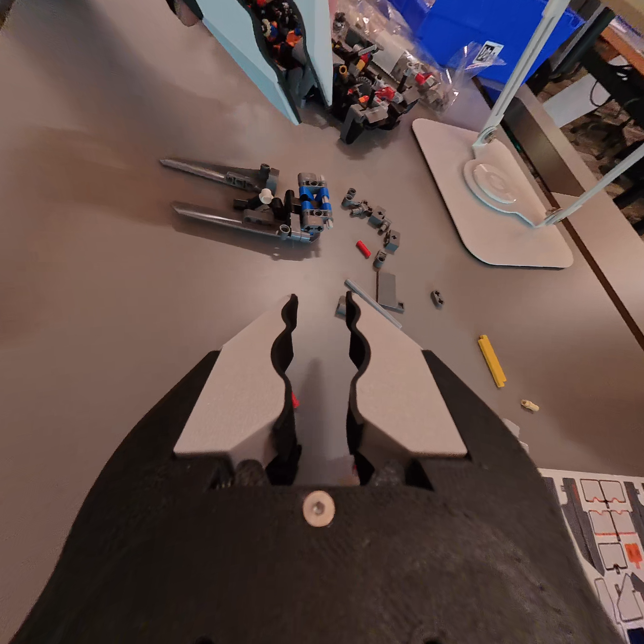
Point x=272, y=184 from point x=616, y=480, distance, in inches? 14 inches
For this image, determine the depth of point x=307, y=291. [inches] 8 inches
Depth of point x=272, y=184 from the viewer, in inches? 9 inches
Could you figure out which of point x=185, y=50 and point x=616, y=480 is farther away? point x=185, y=50
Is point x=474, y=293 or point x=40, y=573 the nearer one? point x=40, y=573
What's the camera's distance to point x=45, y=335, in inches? 5 inches
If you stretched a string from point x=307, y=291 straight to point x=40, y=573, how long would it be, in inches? 7 inches
